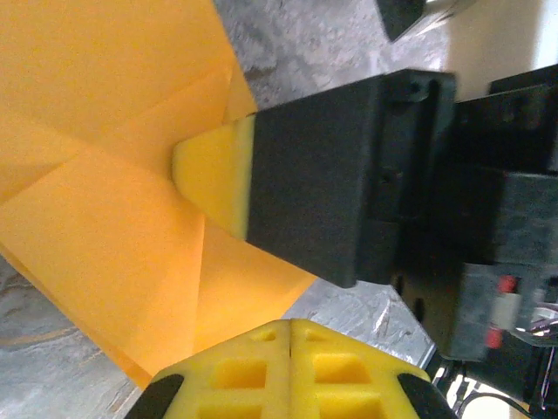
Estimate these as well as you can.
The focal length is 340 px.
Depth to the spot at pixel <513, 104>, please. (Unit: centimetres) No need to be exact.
From the viewpoint of this photo, the spot at pixel <513, 104> is 8 centimetres away.

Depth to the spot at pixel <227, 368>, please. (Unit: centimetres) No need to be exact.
From the viewpoint of this photo, the spot at pixel <227, 368> is 7 centimetres away.

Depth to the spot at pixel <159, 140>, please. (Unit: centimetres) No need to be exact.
From the viewpoint of this photo, the spot at pixel <159, 140> is 12 centimetres away.

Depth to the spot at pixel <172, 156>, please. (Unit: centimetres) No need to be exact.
From the viewpoint of this photo, the spot at pixel <172, 156> is 12 centimetres away.

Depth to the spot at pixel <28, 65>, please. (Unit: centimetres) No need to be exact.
From the viewpoint of this photo, the spot at pixel <28, 65> is 9 centimetres away.

